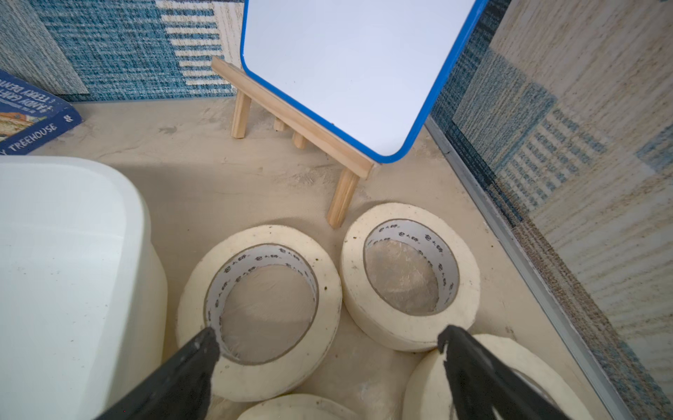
[INFO] forward gap from the fingertips along the approach axis to the art tape roll at [265, 245]: 10.1 cm
[INFO] sideways and up-down gripper shift to the cream masking-tape roll at [428, 400]: right by 5.9 cm, then down by 7.8 cm
[INFO] the art tape roll at [265, 245] L-R distance from jaws: left by 5.8 cm
[INFO] the cream masking-tape roll at [428, 400] along-axis offset from fingertips: 2.0 cm
[INFO] the book at [54, 117] horizontal side vs hand: left
[INFO] Image up/down needed from the tool axis for the book at [54, 117]: up
